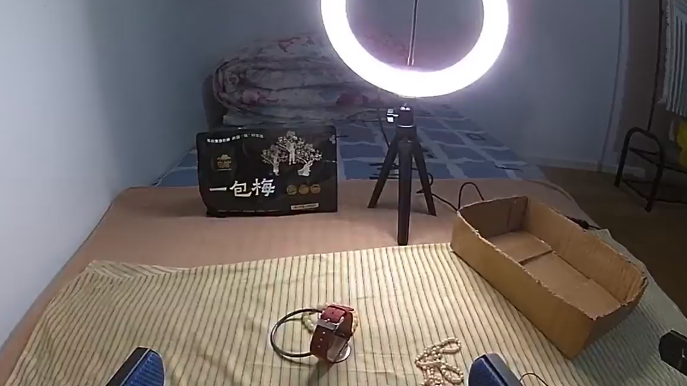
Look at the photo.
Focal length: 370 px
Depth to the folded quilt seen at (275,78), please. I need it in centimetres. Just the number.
118.5
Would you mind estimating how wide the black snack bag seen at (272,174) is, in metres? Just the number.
0.149
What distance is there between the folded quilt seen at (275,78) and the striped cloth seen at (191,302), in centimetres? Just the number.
99.4
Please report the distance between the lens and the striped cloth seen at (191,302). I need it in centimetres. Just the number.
44.0
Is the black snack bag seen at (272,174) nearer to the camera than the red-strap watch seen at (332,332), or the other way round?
red-strap watch
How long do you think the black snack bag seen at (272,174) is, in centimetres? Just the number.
23.6
